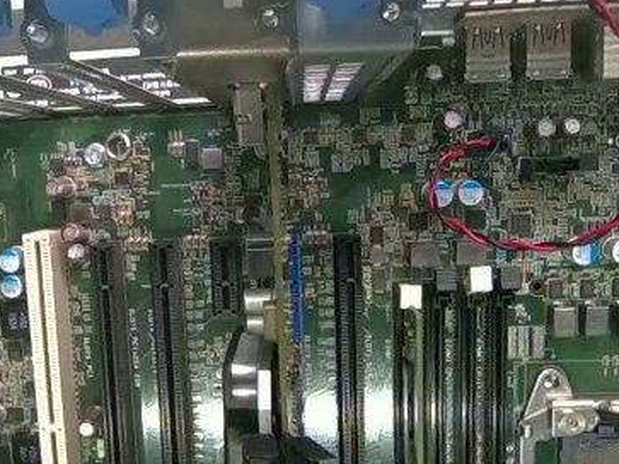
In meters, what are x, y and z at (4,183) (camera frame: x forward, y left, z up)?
(0.225, 0.106, 0.017)

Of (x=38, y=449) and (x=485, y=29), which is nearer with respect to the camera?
(x=485, y=29)

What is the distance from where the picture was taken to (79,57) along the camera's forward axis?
11.9 centimetres

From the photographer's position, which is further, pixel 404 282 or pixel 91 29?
pixel 404 282

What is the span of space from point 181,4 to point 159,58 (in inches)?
0.41

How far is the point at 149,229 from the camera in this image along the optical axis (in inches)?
8.94

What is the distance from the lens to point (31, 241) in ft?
0.702

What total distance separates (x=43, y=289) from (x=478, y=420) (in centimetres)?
15.4

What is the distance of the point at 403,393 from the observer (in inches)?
9.14

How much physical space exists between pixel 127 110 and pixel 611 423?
0.193m

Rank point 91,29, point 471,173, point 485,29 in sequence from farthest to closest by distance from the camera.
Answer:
1. point 471,173
2. point 485,29
3. point 91,29

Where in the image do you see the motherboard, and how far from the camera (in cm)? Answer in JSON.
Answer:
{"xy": [558, 270], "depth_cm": 23.0}

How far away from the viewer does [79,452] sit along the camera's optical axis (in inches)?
9.01

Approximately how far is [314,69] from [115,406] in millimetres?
151

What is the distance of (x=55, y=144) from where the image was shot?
0.224m

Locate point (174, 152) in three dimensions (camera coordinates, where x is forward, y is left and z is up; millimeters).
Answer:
(225, 46, 27)

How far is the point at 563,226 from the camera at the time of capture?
0.228m

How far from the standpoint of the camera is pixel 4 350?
0.230m

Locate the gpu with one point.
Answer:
[280, 289]
